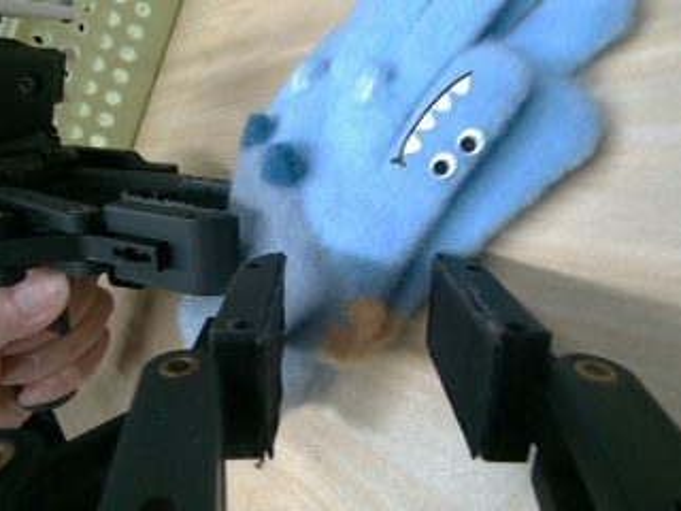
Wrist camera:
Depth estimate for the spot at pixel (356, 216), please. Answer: ~121 millimetres
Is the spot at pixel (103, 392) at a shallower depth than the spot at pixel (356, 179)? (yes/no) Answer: No
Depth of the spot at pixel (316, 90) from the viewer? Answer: ~144 millimetres
